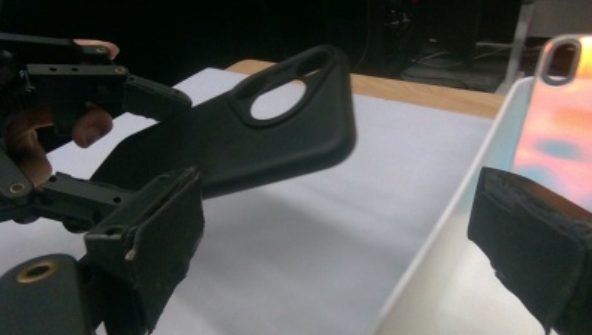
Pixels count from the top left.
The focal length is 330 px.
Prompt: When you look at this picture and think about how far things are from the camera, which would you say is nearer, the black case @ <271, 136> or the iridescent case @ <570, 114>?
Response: the black case

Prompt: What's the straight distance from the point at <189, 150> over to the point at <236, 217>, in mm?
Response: ~166 mm

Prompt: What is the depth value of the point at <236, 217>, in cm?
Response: ~32.1 cm

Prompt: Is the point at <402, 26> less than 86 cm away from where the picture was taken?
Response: no

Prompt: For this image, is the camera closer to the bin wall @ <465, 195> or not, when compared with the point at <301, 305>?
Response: yes

